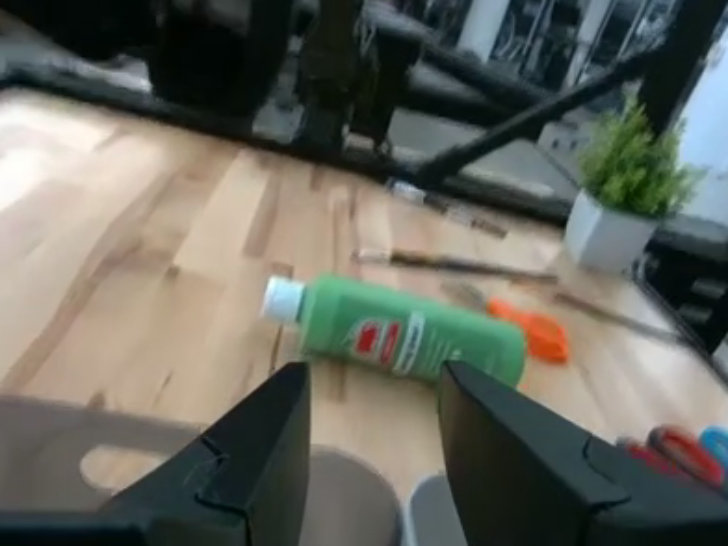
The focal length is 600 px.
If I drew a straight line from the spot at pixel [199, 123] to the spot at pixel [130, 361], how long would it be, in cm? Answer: 44.8
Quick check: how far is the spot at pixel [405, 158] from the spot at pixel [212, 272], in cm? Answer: 39.5
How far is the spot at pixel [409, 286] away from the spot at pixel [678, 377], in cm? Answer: 22.6
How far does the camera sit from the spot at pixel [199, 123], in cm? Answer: 70.4
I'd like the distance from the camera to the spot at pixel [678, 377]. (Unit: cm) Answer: 49.4
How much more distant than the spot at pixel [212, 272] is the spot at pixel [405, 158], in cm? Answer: 33.0
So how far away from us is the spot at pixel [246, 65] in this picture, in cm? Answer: 17.9
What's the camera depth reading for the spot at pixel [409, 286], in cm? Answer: 50.5
